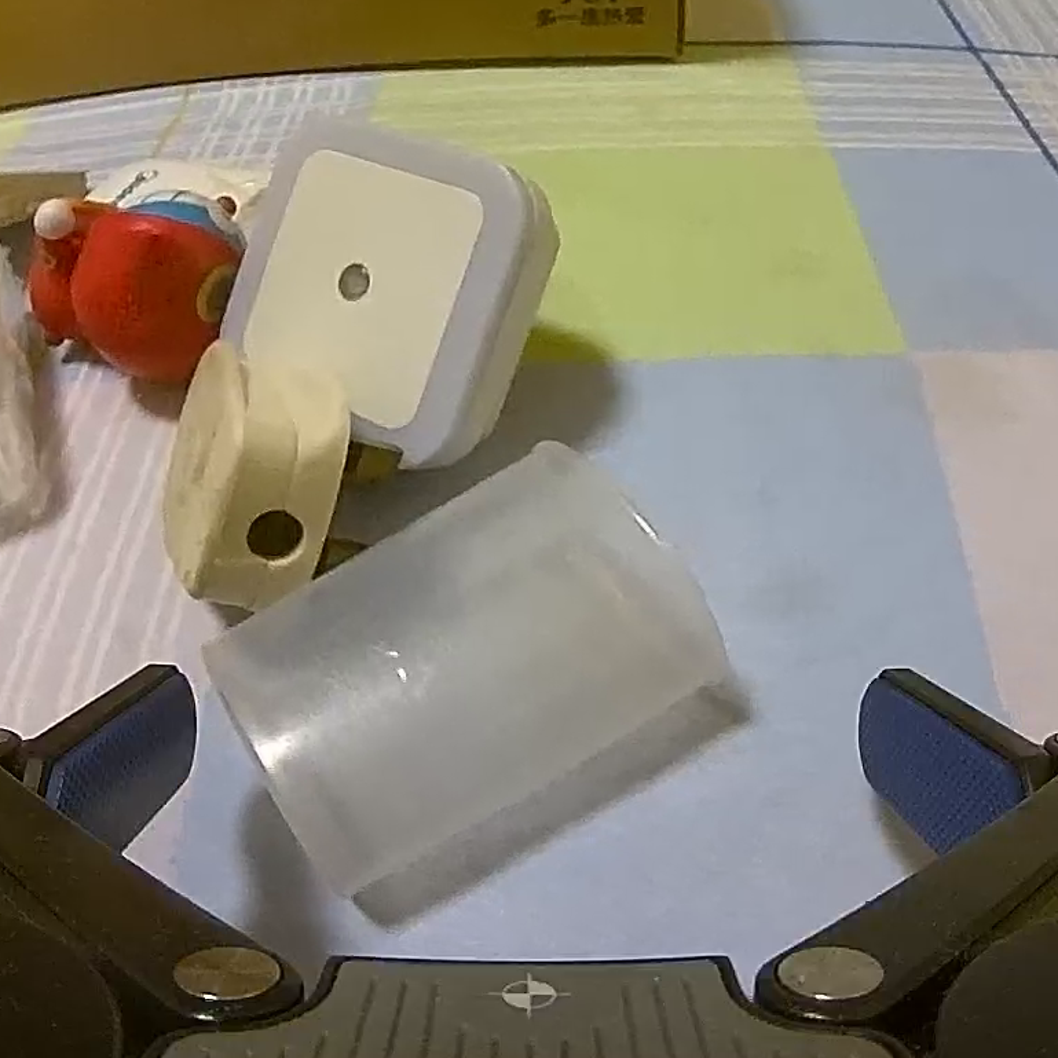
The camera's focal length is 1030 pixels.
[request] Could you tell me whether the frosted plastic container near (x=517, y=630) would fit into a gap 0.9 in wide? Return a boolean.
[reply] false
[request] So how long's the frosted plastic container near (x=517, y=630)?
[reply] Taking its longest dimension, the frosted plastic container near (x=517, y=630) measures about 3.0 in.
